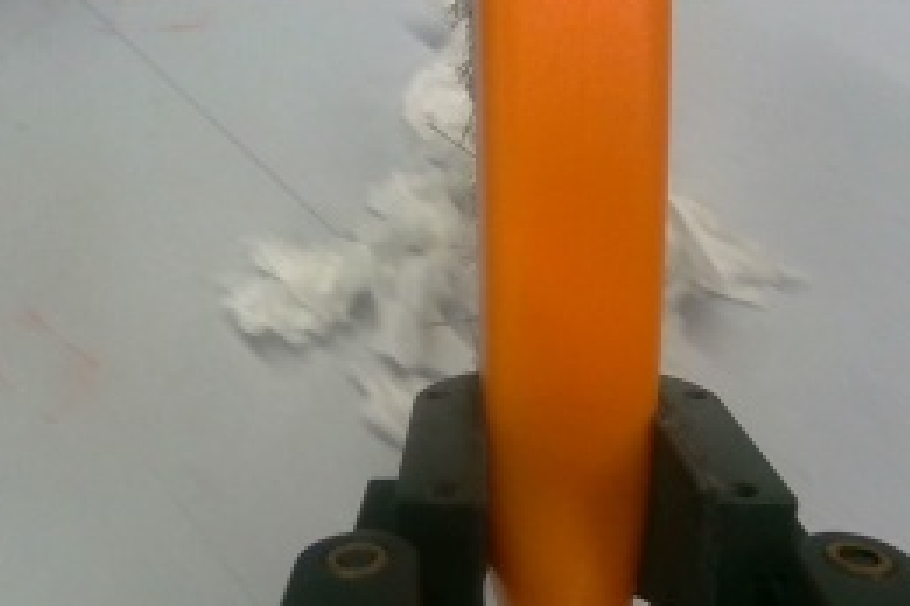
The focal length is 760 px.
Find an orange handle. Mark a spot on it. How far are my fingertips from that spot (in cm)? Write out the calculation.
Where the fingertips would meet: at (551, 453), depth ≈ 11.2 cm
Orange handle: at (572, 29), depth ≈ 8.3 cm
Ahead = object depth - fingertip depth = 8.3 - 11.2 = -2.9 cm
Right of the fingertips ≈ 0.0 cm
Down from the fingertips ≈ -4.9 cm
Total distance = sqrt(ahead^2 + right^2 + down^2) = sqrt((-2.9)^2 + 0.0^2 + (-4.9)^2) = 5.7 cm
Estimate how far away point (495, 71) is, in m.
0.086
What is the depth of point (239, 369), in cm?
23.5
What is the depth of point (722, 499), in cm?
7.5
